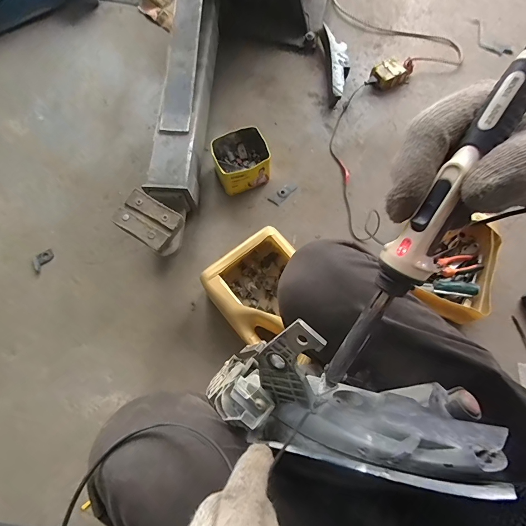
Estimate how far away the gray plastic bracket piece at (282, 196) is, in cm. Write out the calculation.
Edge pixels: (272, 203), (295, 184)
Real size ≈ 7.8 cm
Size in pixels = sqrt((295 - 272)^2 + (203 - 184)^2) = 30 px
Focal length ≈ 330 px
Depth = focal length * real size / size in pixels = 330 * 7.8 / 30 = 85.8 cm
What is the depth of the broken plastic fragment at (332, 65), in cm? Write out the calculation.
Edge pixels: (323, 23), (335, 106)
Real size ≈ 24.8 cm
Size in pixels = sqrt((335 - 323)^2 + (106 - 23)^2) = 84 px
Depth = focal length * real size / size in pixels = 330 * 24.8 / 84 = 97.4 cm
